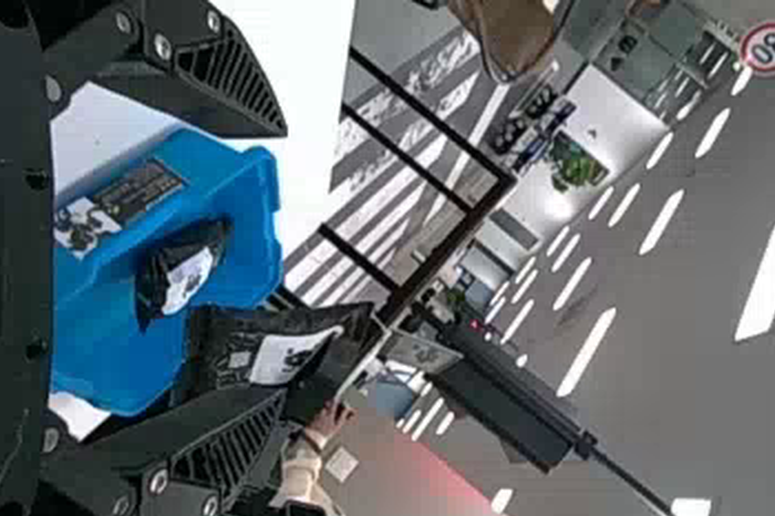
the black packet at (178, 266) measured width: 6.1 centimetres
